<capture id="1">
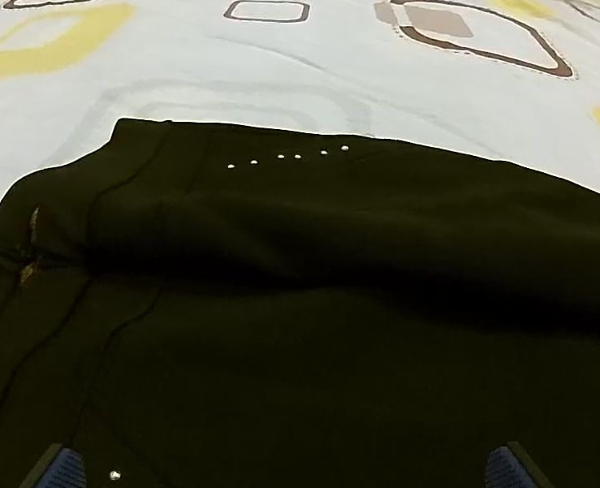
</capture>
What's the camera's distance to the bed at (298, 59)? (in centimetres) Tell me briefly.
49.2 cm or so.
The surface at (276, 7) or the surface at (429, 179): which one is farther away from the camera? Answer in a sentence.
The surface at (276, 7) is further away.
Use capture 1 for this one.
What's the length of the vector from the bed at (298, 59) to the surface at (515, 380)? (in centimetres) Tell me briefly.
Around 39.2 cm.
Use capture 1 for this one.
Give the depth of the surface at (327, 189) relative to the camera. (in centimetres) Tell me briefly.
Depth: 30.3 cm.
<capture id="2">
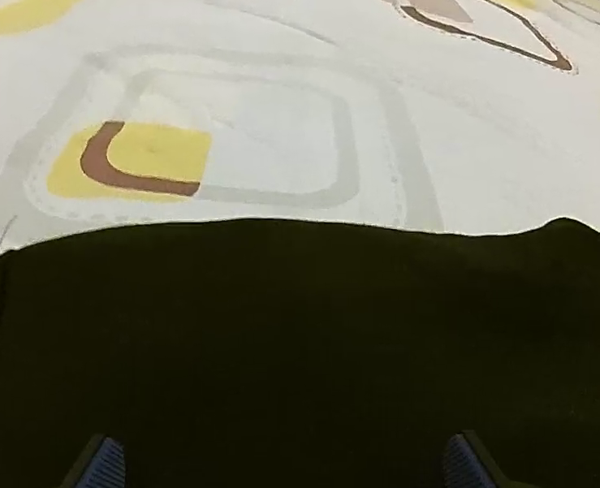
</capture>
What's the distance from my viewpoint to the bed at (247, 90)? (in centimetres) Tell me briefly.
33.6 cm or so.
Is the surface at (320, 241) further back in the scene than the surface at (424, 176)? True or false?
False.
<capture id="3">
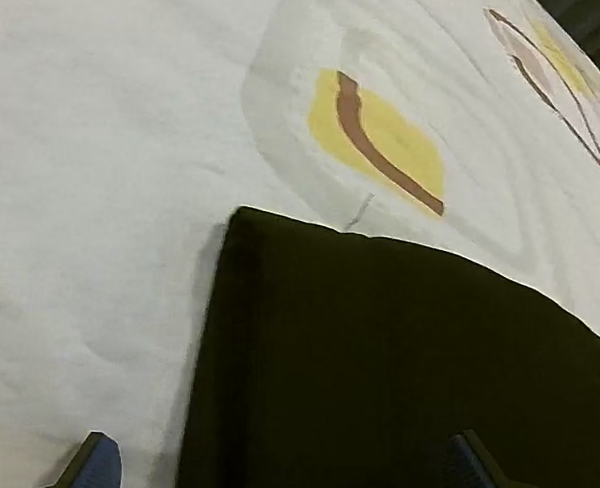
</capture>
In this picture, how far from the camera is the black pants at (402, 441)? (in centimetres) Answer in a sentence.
It's roughly 12.6 cm from the lens.
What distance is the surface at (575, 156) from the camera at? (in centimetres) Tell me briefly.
Around 51.0 cm.
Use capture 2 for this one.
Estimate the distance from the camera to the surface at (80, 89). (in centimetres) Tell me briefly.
31.9 cm.
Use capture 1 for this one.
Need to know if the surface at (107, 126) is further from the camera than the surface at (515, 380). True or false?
True.
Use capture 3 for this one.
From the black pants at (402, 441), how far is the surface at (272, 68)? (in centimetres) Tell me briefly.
approx 17.5 cm
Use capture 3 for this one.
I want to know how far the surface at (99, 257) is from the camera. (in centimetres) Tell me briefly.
Approximately 12.8 cm.
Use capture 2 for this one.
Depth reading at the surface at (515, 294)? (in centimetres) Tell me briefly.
Close to 19.3 cm.
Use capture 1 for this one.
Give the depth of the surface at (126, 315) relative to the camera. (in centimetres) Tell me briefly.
Around 22.6 cm.
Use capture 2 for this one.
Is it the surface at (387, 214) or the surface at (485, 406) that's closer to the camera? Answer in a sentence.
I'd say the surface at (485, 406).
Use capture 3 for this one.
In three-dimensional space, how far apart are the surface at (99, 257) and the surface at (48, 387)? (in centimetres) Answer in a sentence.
I get 4.0 cm.
